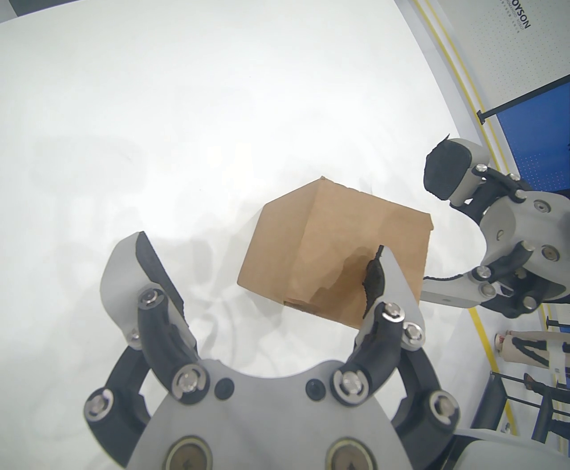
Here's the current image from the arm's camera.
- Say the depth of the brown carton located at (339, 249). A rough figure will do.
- The brown carton located at (339, 249) sits about 13cm away.
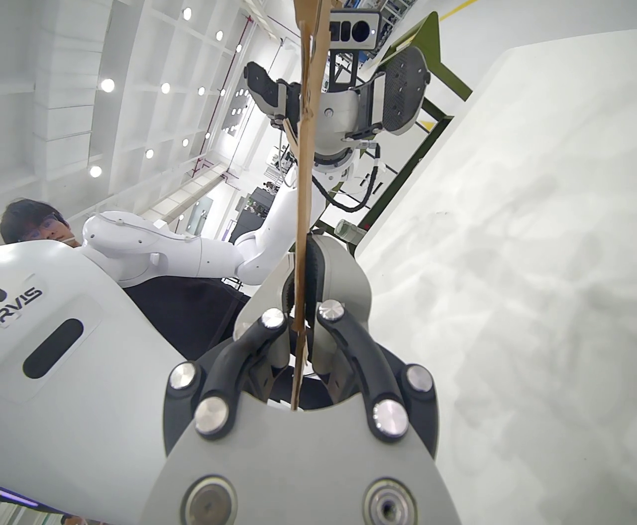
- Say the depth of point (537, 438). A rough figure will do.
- Point (537, 438) sits about 19cm away.
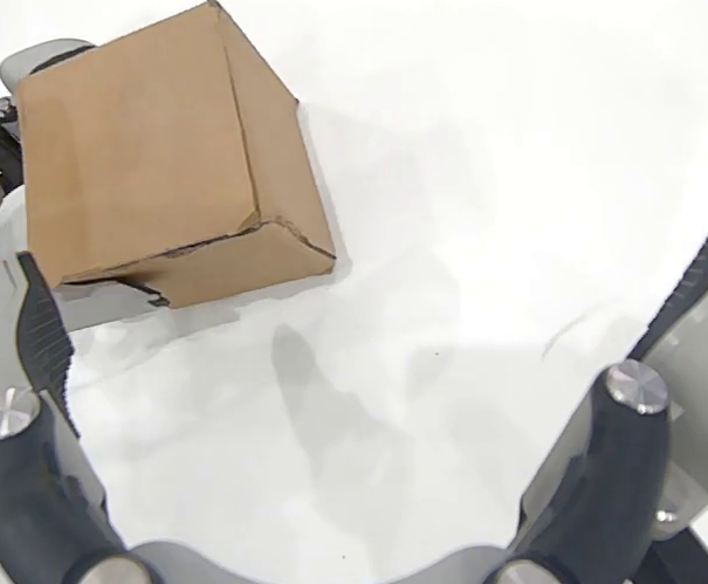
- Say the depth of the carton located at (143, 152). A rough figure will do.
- The carton located at (143, 152) sits about 17cm away.
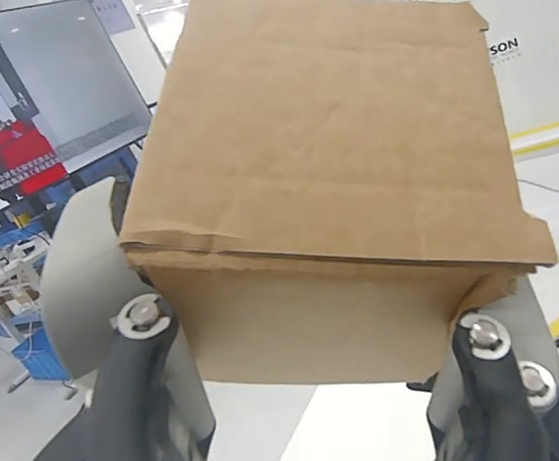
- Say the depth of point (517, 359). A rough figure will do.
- Point (517, 359) sits about 9cm away.
